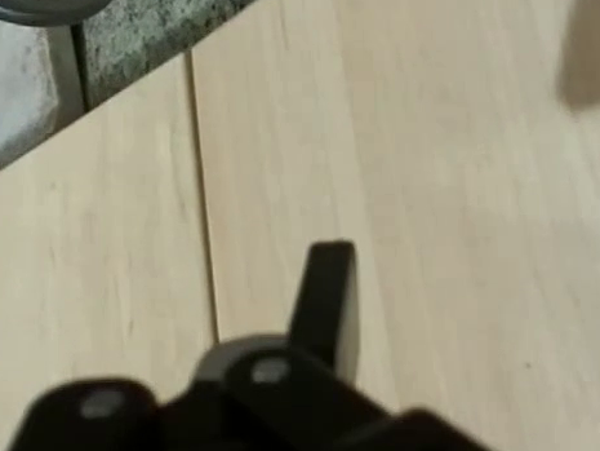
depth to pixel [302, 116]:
28.6 cm
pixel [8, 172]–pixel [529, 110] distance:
26.3 cm
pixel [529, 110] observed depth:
22.4 cm
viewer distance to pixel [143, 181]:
34.3 cm
